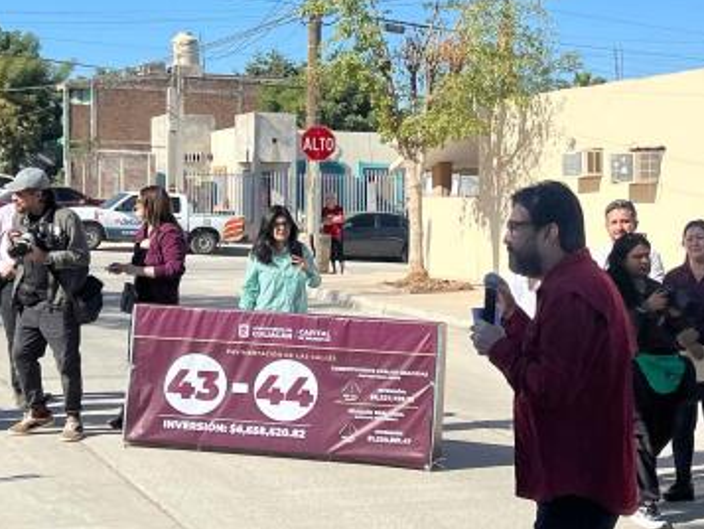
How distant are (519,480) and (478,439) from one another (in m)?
6.18

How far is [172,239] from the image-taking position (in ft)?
36.9

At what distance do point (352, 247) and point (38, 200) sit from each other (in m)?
24.9

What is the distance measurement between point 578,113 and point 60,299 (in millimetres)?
14346

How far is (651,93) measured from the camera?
21514 mm

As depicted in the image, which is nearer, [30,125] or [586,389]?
[586,389]

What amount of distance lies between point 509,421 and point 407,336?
8.02 ft

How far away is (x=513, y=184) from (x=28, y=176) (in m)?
15.4

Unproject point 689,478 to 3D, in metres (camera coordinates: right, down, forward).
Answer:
(2.04, 1.30, 8.81)

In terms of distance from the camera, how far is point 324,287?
2623cm

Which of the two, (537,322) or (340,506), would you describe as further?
(340,506)

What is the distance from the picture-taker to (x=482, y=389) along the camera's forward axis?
13.8m

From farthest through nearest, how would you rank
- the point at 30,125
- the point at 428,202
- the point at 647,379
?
the point at 30,125, the point at 428,202, the point at 647,379

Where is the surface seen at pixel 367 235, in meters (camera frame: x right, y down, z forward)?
(0.39, -0.69, 35.51)

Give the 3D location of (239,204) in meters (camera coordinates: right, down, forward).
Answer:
(-3.13, -1.70, 42.14)

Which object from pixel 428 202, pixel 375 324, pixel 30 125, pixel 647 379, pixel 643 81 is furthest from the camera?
pixel 30 125

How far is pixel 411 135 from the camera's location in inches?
1011

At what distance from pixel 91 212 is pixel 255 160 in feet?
24.8

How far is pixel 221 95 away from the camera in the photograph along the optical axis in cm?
7134

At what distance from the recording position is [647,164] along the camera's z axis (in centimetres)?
2153

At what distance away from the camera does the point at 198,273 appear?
96.2 ft

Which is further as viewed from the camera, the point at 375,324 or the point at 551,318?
the point at 375,324

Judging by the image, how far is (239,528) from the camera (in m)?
8.04
